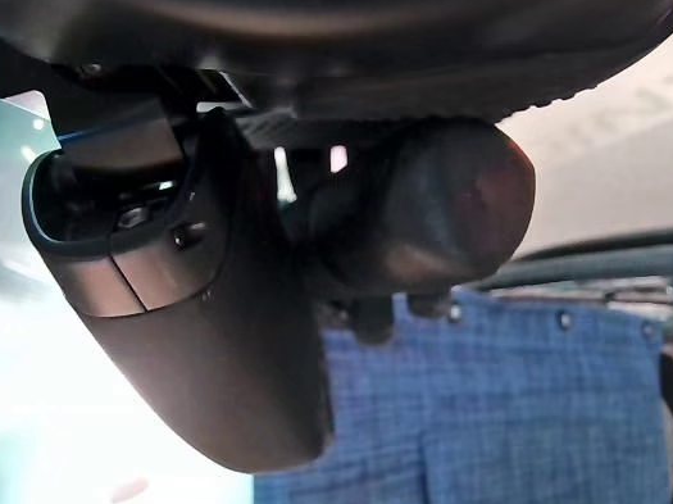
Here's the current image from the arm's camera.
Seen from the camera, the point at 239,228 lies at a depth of 7 cm.
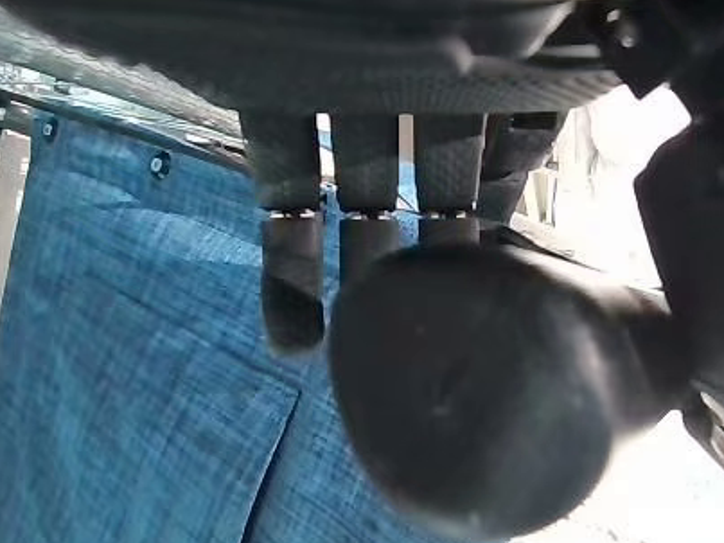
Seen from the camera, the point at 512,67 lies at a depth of 7 cm.
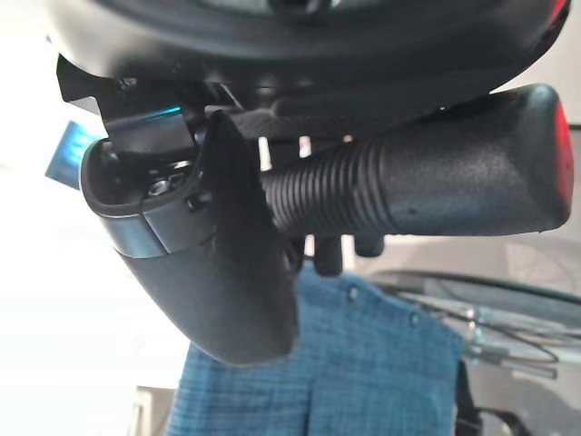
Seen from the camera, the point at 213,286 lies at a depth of 7 cm.
